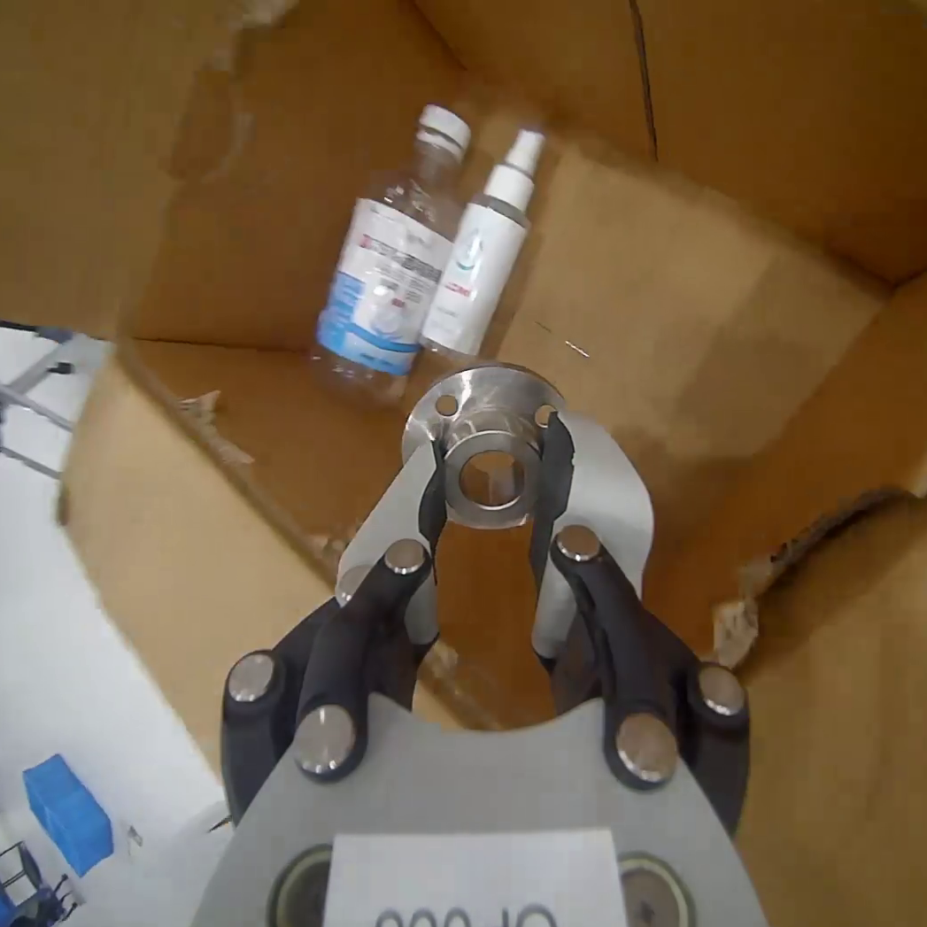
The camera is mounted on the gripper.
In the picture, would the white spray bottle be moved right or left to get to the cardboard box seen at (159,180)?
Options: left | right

left

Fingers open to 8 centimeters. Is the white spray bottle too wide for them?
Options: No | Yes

No

